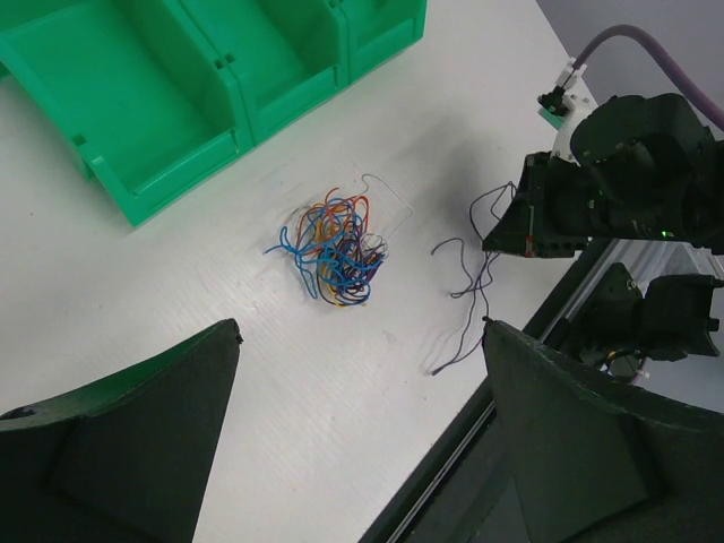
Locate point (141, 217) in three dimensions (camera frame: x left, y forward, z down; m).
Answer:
(0.169, 0.335, -0.046)

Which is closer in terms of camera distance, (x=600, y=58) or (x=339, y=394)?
(x=339, y=394)

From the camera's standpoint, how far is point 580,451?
8.3cm

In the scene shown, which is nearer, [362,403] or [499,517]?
[362,403]

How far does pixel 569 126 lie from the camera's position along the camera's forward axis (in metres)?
0.397

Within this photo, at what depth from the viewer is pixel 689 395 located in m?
0.660

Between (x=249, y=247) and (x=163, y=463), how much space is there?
12.52 inches

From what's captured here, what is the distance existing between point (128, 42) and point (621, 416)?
1.443 feet

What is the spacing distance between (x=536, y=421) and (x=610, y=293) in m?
0.577

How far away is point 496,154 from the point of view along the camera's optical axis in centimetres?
55.0

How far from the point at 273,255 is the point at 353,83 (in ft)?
0.686

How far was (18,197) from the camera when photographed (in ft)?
1.069

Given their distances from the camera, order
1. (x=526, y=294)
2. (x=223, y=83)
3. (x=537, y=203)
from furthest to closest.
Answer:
(x=526, y=294)
(x=537, y=203)
(x=223, y=83)

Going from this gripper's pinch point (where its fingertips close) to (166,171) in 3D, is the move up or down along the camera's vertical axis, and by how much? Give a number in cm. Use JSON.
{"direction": "up", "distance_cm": 9.8}

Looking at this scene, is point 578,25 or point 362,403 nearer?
point 362,403

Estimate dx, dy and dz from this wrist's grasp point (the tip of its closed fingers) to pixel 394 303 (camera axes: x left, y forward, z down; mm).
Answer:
(-32, 308, 8)

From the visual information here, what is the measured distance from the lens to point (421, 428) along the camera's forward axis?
17.85 inches

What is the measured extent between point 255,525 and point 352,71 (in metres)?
0.418

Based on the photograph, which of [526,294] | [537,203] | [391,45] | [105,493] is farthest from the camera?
[526,294]

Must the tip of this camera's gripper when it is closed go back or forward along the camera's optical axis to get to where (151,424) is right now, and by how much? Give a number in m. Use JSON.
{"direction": "back", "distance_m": 0.061}

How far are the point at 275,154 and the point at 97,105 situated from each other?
148 millimetres

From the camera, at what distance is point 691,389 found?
0.664m

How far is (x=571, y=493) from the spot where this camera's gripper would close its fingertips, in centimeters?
8.0

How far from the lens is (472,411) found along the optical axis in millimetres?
487

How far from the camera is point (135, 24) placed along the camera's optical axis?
0.362m

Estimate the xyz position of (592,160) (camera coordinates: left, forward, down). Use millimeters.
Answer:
(-159, 307, -83)

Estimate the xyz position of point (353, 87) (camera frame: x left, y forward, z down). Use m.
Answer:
(0.012, 0.469, -0.203)
